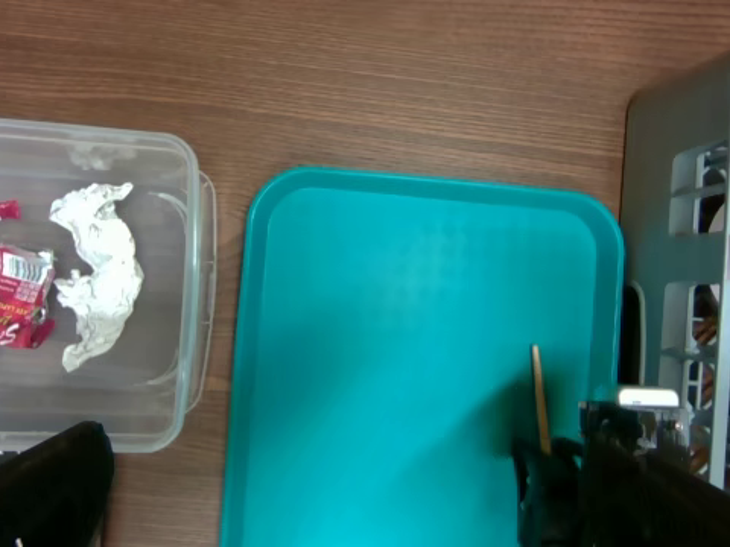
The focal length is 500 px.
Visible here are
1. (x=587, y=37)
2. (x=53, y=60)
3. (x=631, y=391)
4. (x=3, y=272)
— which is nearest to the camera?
(x=631, y=391)

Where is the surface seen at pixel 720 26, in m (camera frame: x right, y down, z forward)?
(0.314, -0.218, 0.443)

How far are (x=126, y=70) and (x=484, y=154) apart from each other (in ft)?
0.97

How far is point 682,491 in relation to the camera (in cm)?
7.0

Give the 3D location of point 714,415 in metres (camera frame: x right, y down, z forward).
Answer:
(0.224, 0.091, 0.320)

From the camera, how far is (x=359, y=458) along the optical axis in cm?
39.2

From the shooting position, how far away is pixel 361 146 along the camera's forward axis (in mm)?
402

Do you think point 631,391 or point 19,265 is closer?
point 631,391

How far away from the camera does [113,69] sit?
38.1 centimetres

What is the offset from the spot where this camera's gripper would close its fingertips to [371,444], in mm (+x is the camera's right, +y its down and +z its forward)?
(9, 102, 298)

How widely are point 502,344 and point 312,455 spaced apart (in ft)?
0.58

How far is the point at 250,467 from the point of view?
1.252ft

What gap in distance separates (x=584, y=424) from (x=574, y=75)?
29.0cm

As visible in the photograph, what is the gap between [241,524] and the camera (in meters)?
0.38

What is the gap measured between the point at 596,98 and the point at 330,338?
0.30m

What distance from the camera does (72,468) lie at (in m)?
0.08

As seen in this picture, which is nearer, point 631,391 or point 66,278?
point 631,391

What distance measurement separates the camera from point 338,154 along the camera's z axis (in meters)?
0.40

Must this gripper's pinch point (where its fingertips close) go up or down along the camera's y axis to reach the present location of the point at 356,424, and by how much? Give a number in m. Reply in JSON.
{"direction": "down", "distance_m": 0.086}

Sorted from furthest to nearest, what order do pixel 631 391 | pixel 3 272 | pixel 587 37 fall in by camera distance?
pixel 587 37 > pixel 3 272 > pixel 631 391

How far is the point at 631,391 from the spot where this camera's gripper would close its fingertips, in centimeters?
25.6

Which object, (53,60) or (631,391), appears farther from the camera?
(53,60)

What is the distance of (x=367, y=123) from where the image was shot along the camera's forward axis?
15.89 inches

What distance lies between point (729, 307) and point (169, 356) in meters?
0.39

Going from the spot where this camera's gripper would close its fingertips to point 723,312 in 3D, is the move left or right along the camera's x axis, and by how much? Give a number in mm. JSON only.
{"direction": "right", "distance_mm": 233}

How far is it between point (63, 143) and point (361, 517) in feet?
1.11

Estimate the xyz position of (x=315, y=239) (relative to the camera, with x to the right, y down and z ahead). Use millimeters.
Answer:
(-40, -27, 393)
